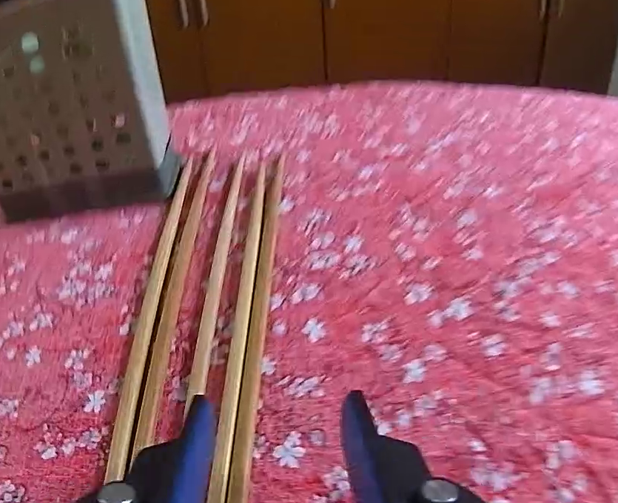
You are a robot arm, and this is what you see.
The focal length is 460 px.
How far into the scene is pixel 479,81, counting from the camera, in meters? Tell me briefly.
The camera is separated from pixel 479,81 by 1.442 m.
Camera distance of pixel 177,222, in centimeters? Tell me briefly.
Looking through the camera, pixel 177,222 is about 25.0 cm away.
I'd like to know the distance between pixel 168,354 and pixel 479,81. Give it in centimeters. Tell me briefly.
Between pixel 168,354 and pixel 479,81, the distance is 155.9 cm.
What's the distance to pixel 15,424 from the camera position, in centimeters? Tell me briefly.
Pixel 15,424 is at a depth of 15.3 cm.
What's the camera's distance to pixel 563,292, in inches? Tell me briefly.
From the viewpoint of this photo, pixel 563,292 is 7.9 in away.
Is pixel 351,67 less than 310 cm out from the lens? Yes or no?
Yes.
